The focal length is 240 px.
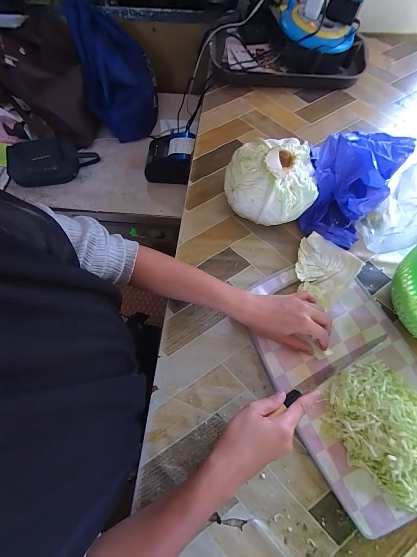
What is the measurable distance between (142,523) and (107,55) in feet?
3.13

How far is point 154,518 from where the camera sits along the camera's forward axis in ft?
0.85

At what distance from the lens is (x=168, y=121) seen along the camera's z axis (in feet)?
2.60

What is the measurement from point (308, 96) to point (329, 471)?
30.30 inches

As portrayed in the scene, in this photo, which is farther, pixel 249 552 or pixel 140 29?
pixel 140 29

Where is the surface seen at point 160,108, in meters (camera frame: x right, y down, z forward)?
(-0.174, -0.618, 0.881)

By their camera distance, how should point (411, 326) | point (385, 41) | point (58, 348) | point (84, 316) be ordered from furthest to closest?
1. point (385, 41)
2. point (411, 326)
3. point (84, 316)
4. point (58, 348)

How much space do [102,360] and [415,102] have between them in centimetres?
88.2

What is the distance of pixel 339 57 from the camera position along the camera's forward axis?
1.931 ft

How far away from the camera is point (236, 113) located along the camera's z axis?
56.6 cm

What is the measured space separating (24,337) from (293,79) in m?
0.75

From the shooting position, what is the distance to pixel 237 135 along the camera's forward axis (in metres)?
0.55

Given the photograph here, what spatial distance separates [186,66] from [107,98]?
0.30 metres

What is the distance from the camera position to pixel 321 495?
1.059 feet

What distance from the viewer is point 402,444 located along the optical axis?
11.61 inches

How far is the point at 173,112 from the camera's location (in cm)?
89.6

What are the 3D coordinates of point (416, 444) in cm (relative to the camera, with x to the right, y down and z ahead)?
(25.3, 20.2, 29.4)

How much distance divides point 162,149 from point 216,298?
0.53 meters

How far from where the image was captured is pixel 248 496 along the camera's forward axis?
32.3 centimetres

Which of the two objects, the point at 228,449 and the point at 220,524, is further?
the point at 220,524

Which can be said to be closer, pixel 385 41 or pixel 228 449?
pixel 228 449

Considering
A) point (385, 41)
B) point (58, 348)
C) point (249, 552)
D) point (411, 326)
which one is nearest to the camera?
point (58, 348)

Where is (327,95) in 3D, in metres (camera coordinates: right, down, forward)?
(0.294, -0.450, 0.598)
